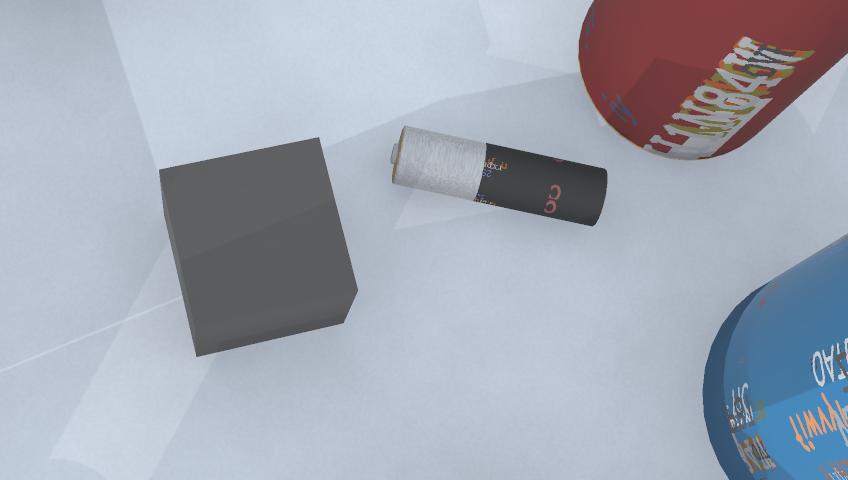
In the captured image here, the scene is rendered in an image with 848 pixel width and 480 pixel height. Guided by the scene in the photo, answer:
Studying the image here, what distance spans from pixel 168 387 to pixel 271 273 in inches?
1.78

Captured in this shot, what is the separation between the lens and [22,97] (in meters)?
0.339

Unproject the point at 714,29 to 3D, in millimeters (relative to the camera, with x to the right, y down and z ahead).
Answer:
(59, -43, 289)

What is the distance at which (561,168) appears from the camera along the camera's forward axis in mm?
339

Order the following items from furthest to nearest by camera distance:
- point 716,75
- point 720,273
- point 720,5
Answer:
point 720,273
point 716,75
point 720,5

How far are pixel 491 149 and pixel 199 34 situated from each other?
77 millimetres

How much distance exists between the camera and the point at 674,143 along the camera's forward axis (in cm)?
34.4

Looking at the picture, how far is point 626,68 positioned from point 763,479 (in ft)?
0.321

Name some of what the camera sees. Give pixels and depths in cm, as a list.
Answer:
- battery (499,176): 33.6 cm

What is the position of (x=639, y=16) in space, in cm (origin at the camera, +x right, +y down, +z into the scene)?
(4.7, -4.9, 31.1)

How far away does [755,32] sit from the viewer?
283 mm

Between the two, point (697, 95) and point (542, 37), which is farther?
point (542, 37)

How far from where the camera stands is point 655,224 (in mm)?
354

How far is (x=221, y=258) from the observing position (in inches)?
11.83

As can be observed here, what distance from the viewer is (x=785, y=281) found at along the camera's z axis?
1.036ft

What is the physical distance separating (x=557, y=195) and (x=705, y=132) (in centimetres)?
3.7

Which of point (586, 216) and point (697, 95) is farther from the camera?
point (586, 216)

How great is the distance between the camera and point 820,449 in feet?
0.944
